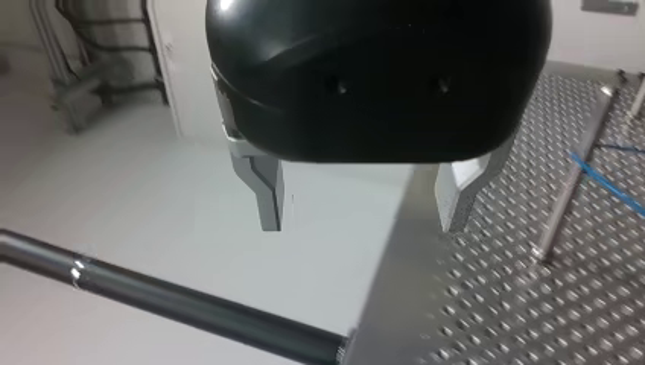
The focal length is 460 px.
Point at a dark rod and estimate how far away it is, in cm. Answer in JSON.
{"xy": [174, 298], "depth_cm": 39.6}
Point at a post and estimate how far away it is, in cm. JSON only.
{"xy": [568, 189], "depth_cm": 35.9}
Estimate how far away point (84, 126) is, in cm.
185.6
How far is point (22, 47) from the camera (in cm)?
204.9
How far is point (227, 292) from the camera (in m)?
1.213
